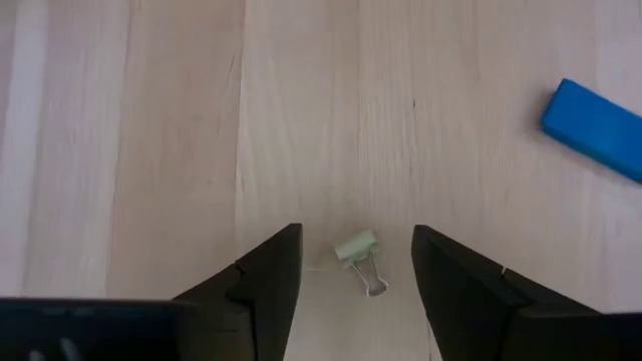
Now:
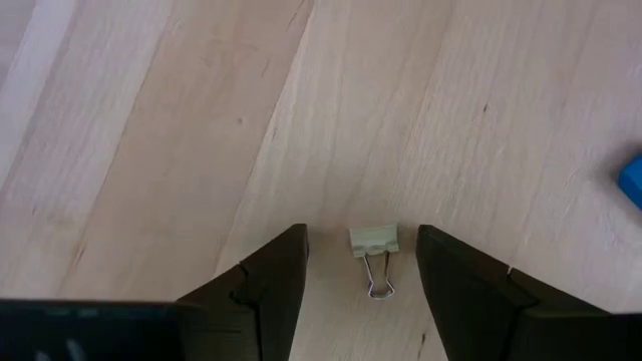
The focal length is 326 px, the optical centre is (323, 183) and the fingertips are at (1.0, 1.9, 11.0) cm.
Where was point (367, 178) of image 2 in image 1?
[334, 195]
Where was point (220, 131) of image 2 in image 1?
[196, 194]
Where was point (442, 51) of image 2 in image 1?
[362, 69]
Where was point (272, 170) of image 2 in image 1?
[251, 216]
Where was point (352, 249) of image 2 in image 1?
[340, 260]
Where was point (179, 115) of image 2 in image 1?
[155, 190]
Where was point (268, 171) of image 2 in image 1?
[247, 218]
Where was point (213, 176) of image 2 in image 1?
[203, 236]
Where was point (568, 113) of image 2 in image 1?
[483, 85]
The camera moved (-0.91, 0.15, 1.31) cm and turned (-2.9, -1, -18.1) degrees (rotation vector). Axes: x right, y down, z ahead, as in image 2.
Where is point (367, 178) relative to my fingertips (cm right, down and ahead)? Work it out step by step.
In image 1: (334, 195)
Lens distortion: small
With the camera's turn undone = (334, 195) rotated by (2.9, 1, 18.1) degrees = (338, 182)
Disparity in x = 338 - 367 = -29 px
Pixels from centre = 338 - 323 = 15 px
Depth = (focal length · move right - pixels from centre · move ahead) / disparity = (326 · (-0.91) - 15 · 1.31) / (-29) = (-296.66 - 19.65) / (-29) = -316.31 / (-29) = 10.9 cm
Right of the camera = (x - centre x) · depth / focal length = (367 - 323) · 10.9 / 326 = 1.5 cm
Down from the camera = (y - centre y) · depth / focal length = (178 - 183) · 10.9 / 326 = -0.2 cm
From the fingertips = (right, down, depth) - fingertips = (1.5, -0.2, 10.9) - (1.0, 1.9, 11.0) = (0.5, -2.1, -0.1) cm
Would closing now pinch that exact spot? no
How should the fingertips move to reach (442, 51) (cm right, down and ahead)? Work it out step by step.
In image 1: (362, 69)
Lens distortion: small
With the camera's turn undone = (362, 69) rotated by (2.9, 1, 18.1) degrees = (405, 69)
Disparity in x = 405 - 442 = -37 px
Pixels from centre = 405 - 323 = 82 px
Depth = (focal length · move right - pixels from centre · move ahead) / disparity = (326 · (-0.91) - 82 · 1.31) / (-37) = (-296.66 - 107.42) / (-37) = -404.08 / (-37) = 10.9 cm
Right of the camera = (x - centre x) · depth / focal length = (442 - 323) · 10.9 / 326 = 4.0 cm
Down from the camera = (y - centre y) · depth / focal length = (51 - 183) · 10.9 / 326 = -4.4 cm
From the fingertips = (right, down, depth) - fingertips = (4.0, -4.4, 10.9) - (1.0, 1.9, 11.0) = (3.0, -6.3, -0.1) cm
Would closing now pinch that exact spot? no
